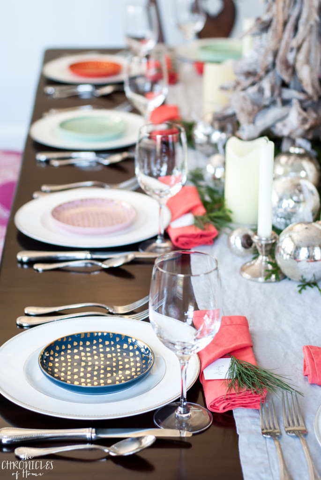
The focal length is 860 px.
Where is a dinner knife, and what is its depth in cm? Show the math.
Location: (76, 256)
Edge pixels: (17, 256), (160, 254)
Size in pixels = sqrt((160 - 17)**2 + (256 - 254)**2) = 143 px
True size ~ 23.8 cm
Depth = focal length * true size / size in pixels = 860 * 23.8 / 143 = 143.1 cm
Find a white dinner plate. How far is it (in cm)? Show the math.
Location: (55, 235)
Edge pixels: (14, 221), (169, 218)
Size in pixels = sqrt((169 - 14)**2 + (221 - 218)**2) = 155 px
True size ~ 27.9 cm
Depth = focal length * true size / size in pixels = 860 * 27.9 / 155 = 154.8 cm
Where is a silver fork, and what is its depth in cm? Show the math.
Location: (62, 317)
Edge pixels: (16, 321), (148, 312)
Size in pixels = sqrt((148 - 16)**2 + (321 - 312)**2) = 132 px
True size ~ 19.2 cm
Depth = focal length * true size / size in pixels = 860 * 19.2 / 132 = 125.1 cm
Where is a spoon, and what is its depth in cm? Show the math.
Location: (111, 450)
Edge pixels: (15, 453), (154, 440)
Size in pixels = sqrt((154 - 15)**2 + (453 - 440)**2) = 140 px
True size ~ 16.6 cm
Depth = focal length * true size / size in pixels = 860 * 16.6 / 140 = 102.0 cm
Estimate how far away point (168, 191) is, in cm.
147.2
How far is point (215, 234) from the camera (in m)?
1.514
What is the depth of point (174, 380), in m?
1.112
